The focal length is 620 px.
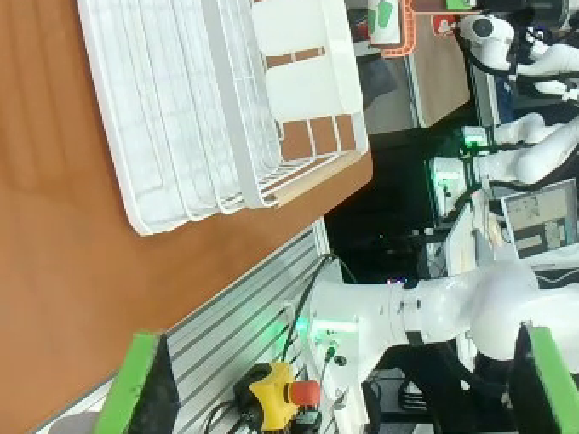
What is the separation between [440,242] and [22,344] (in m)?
1.558

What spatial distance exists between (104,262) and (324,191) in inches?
19.10

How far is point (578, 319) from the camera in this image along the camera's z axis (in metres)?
0.787

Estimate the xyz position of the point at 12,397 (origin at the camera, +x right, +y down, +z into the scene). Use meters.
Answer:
(-0.192, 0.126, 0.387)

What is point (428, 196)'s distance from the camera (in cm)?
198.9

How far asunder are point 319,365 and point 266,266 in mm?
189

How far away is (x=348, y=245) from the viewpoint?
7.173ft

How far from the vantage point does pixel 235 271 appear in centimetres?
67.2

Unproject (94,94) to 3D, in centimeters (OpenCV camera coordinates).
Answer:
(-16.7, -10.2, 50.1)

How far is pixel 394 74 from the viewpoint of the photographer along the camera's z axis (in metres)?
1.686

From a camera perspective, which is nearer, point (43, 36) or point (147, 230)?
point (43, 36)

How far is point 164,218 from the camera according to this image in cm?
56.6

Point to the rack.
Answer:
(193, 12)

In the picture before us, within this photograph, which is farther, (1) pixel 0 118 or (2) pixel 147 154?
(2) pixel 147 154

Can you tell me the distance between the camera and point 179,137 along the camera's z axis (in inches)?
23.83

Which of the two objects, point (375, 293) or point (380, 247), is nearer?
point (375, 293)

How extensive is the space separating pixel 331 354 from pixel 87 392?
0.555 meters

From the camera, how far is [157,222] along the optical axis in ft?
1.832
